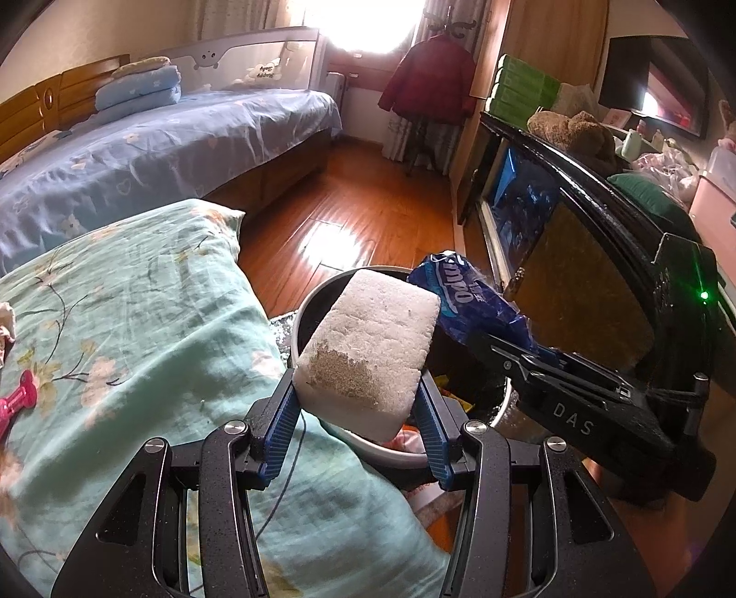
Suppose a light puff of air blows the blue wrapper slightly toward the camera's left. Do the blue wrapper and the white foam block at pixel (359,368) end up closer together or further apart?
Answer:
closer together
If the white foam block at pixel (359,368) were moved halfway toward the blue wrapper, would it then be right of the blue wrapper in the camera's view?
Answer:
no
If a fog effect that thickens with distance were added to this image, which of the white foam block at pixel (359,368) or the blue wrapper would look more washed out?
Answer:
the blue wrapper
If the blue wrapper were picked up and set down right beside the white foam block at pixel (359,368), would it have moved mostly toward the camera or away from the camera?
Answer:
toward the camera
